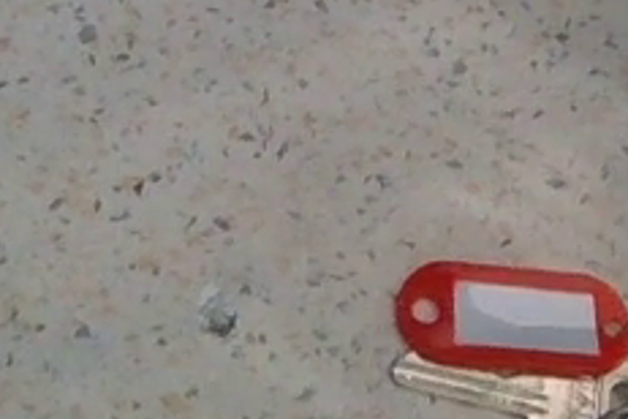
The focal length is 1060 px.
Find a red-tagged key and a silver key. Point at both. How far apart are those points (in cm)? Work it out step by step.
Red-tagged key: at (466, 316), depth ≈ 21.5 cm
Silver key: at (564, 406), depth ≈ 21.0 cm
Offset in the image plane ≈ 2.5 cm
Depth offset = 21.5 − 21.0 = 0.5 cm
Straight-line distance = √(offset in the image plane² + depth offset²) = √(2.5² + 0.5²) = 2.5 cm
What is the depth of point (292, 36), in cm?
24.6
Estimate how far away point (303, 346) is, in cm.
20.8
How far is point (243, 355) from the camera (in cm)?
20.5
